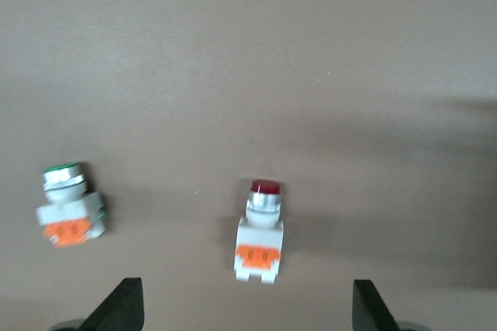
Straight-line range from the fingertips to the red button at x=260, y=234: 12.1 cm.
Lining up the fingers on the greenish cap at x=62, y=167 means moving them 15.6 cm left and 4.9 cm up.
